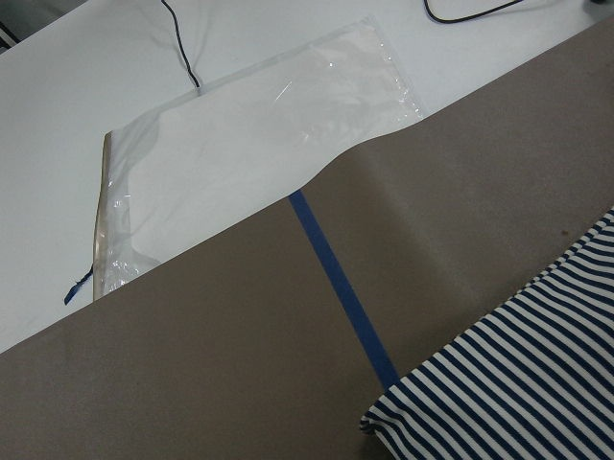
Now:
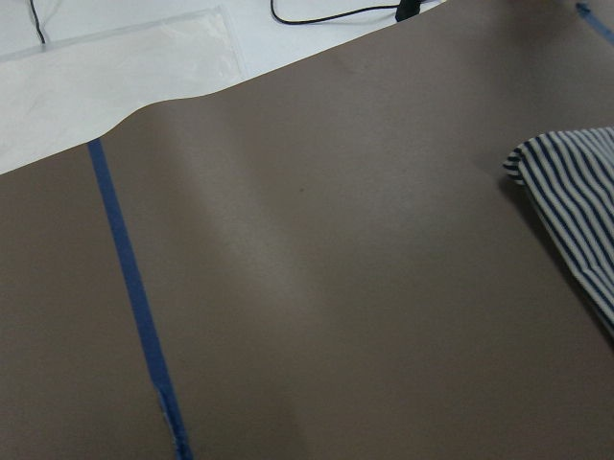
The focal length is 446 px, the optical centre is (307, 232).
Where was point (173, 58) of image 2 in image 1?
[329, 83]
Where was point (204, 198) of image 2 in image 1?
[440, 253]
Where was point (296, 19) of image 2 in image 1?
[458, 16]
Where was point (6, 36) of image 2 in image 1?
[162, 85]
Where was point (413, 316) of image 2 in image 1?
out of view
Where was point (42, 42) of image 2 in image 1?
[197, 86]
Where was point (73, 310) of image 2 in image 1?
[319, 392]
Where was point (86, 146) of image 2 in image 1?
[288, 198]
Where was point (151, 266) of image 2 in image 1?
[396, 339]
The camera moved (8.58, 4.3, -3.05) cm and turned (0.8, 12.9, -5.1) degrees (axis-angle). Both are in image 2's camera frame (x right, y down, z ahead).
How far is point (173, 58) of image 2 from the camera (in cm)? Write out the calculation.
Same point in image 1: (329, 83)
Lens distortion: small
Corrected for the turn = (329, 83) rotated by (-0.8, -12.9, 5.1) degrees = (241, 86)
Parallax in x = 241 − 173 = 68 px
Pixels from centre = 241 − 307 = -66 px
Depth = (focal length × move right − pixels from centre × move ahead) ÷ parallax = (446 × 8.58 − (-66) × (-3.05)) ÷ 68 = (3826.68 − 201.3) ÷ 68 = 3625.38 ÷ 68 = 53.3 cm
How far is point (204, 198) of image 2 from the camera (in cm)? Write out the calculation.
Same point in image 1: (440, 253)
Lens distortion: small
Corrected for the turn = (440, 253) rotated by (-0.8, -12.9, 5.1) degrees = (334, 265)
Parallax in x = 334 − 204 = 130 px
Pixels from centre = 334 − 307 = 27 px
Depth = (focal length × move right − pixels from centre × move ahead) ÷ parallax = (446 × 8.58 − 27 × (-3.05)) ÷ 130 = (3826.68 − (-82.35)) ÷ 130 = 3909.03 ÷ 130 = 30.1 cm
